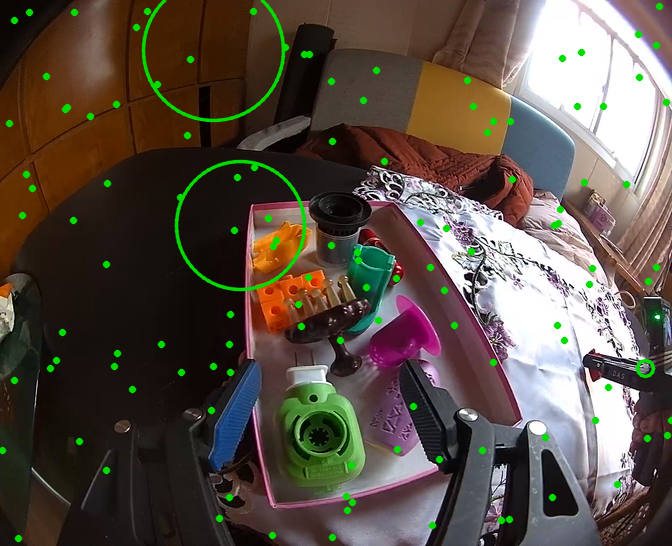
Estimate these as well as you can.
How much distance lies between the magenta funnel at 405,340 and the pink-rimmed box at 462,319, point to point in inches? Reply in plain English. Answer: approx 3.3 in
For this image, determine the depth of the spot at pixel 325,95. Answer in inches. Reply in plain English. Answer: About 31.3 in.
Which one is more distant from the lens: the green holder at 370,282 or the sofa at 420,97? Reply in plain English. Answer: Probably the sofa.
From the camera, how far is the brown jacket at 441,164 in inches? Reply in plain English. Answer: I'd estimate 26.3 in.
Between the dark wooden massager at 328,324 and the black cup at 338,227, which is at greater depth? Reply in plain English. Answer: The black cup is the farther one.
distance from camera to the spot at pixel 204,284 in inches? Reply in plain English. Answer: That's 9.4 in.
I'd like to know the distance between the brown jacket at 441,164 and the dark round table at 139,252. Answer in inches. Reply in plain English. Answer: ~31.2 in
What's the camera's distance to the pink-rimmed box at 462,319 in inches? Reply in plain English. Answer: Roughly 8.6 in.
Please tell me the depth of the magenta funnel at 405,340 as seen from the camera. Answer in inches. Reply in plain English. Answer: That's 6.9 in.
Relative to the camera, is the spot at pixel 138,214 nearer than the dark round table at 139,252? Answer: Nope
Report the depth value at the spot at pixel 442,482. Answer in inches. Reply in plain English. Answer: It's roughly 5.4 in from the lens.
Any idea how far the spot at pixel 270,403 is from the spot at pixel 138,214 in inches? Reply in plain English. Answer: I'd say 14.1 in.
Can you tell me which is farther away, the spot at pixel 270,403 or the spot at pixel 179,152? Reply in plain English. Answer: The spot at pixel 179,152.
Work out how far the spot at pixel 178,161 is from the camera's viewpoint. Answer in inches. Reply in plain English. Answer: 18.0 in from the camera.
